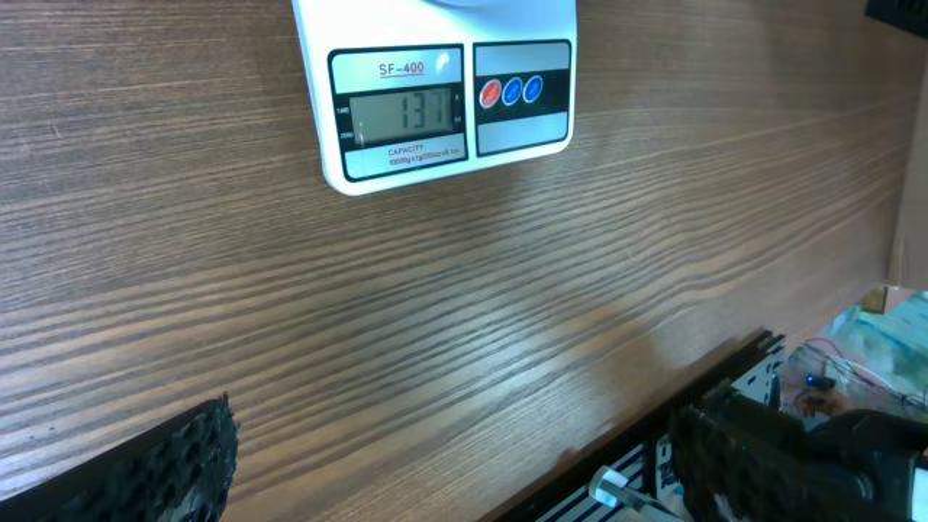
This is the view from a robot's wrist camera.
<question>how far do the fingers have to go forward to get to the scale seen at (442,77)
Roughly is fine.</question>
<answer>16 centimetres</answer>
<question>how far do the fingers have to go forward to get to the display
Roughly is fine.</question>
<answer>15 centimetres</answer>
<question>To line the tool tip up with the scale, do you move up or down in the image?</question>
<answer>up</answer>
<question>From the camera's perspective on the wrist, up or down to point at the display?</question>
<answer>up</answer>
<question>If I wanted my jaws lined up with the display, how far would I slide sideways? Roughly is fine.</question>
<answer>left by 3 centimetres</answer>
